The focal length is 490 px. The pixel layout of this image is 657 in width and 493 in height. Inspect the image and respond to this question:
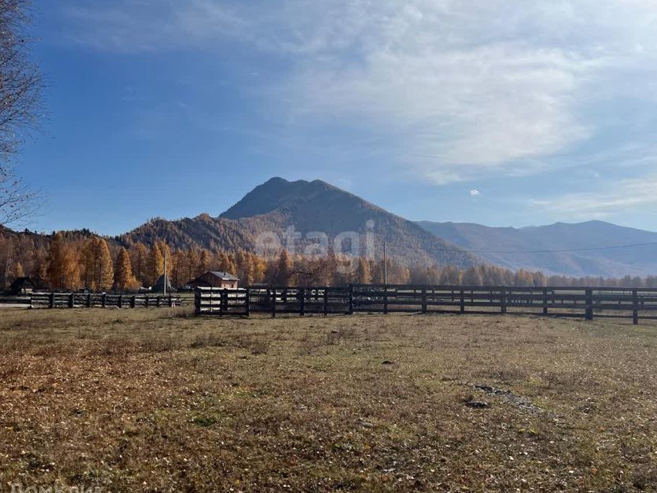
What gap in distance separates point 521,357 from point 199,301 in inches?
740

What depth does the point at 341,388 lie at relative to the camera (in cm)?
909

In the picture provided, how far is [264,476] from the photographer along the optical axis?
17.0 feet

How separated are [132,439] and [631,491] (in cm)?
565

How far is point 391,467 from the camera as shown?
5543mm

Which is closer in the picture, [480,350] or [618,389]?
[618,389]

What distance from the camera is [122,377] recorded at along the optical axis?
9.58 meters

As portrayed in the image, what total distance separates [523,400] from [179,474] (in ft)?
19.6

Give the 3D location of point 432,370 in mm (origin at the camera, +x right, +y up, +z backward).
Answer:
(2334, -2784, -11056)

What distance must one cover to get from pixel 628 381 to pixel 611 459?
5.24m

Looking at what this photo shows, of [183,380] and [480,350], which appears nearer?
[183,380]

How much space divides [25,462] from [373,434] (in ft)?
13.5

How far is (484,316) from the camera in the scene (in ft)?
90.0

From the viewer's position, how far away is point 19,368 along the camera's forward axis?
9.99 meters

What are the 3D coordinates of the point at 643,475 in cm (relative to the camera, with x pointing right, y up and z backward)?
(345, -252, -546)

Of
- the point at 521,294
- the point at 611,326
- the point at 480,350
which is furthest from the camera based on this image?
the point at 521,294

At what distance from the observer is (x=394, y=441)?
6348mm

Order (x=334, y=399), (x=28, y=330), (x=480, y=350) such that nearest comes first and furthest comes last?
(x=334, y=399) < (x=480, y=350) < (x=28, y=330)

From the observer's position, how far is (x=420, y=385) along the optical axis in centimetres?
947

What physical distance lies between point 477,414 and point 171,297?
4009cm

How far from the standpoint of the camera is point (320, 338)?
1679 cm

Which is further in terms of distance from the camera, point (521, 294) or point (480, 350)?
point (521, 294)

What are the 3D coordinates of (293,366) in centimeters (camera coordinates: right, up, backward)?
(-82, -277, -1129)
